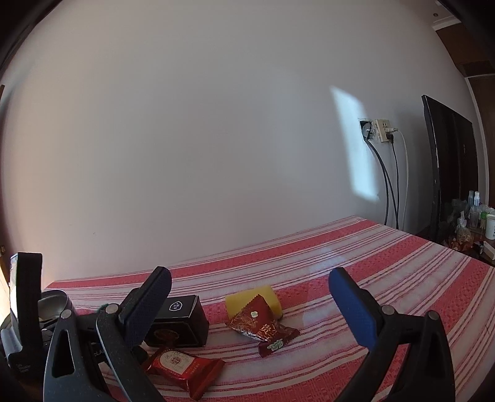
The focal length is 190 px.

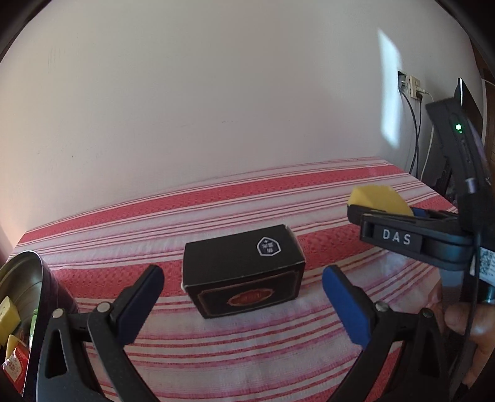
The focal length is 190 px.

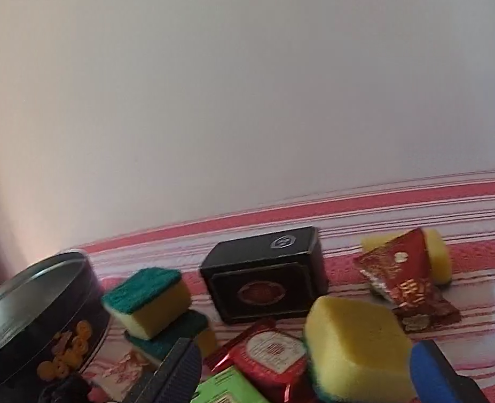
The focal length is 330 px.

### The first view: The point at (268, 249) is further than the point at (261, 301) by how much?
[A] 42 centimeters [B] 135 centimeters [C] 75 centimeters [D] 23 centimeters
D

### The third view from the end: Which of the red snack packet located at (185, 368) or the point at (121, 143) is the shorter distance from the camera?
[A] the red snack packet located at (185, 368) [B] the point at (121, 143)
A

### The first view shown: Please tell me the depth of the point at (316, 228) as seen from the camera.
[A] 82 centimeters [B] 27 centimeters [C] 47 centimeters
C

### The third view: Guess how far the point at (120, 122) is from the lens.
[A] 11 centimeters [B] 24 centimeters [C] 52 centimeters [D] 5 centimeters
C

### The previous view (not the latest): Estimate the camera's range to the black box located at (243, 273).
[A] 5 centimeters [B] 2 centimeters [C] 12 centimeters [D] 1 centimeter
C

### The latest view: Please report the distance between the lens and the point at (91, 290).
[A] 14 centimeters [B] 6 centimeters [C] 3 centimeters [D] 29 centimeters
D

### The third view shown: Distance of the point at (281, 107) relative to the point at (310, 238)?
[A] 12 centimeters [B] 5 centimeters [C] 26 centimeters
C

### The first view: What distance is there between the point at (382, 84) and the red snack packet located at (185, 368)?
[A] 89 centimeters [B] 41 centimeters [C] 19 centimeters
A

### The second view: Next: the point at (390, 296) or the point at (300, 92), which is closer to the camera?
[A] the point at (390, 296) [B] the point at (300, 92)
A

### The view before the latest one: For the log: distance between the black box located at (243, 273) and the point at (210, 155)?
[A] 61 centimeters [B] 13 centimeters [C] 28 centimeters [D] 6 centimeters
C

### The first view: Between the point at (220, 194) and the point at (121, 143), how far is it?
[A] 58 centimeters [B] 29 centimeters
B

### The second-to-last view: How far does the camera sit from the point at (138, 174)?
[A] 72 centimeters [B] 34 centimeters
B

